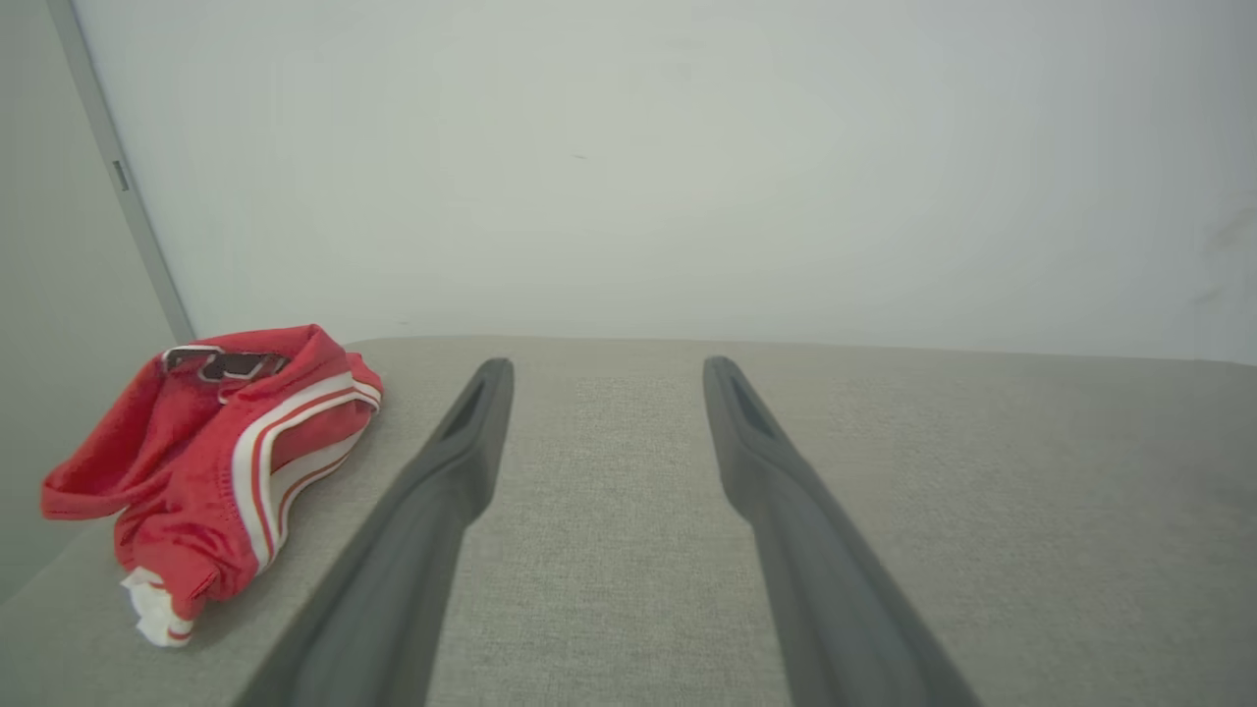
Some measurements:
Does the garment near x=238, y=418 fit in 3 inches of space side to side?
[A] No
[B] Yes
[A] No
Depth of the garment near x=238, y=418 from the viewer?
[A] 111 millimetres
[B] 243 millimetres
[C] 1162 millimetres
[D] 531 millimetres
[B] 243 millimetres
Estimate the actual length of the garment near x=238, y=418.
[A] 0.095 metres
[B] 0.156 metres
[B] 0.156 metres
